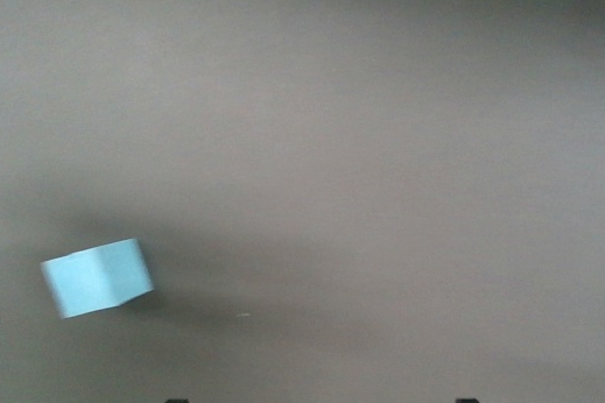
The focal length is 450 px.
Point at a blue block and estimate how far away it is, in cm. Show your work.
Position in the image: (97, 276)
Opposite edges: (90, 248), (106, 308)
Size in the image = sqrt((106 - 90)^2 + (308 - 248)^2) = 62 px
Actual size ≈ 5.9 cm
Distance = focal length * actual size / size in the image = 450 * 5.9 / 62 = 42.8 cm
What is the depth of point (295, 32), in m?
0.408
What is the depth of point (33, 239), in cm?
50.0
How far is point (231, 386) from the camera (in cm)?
49.6
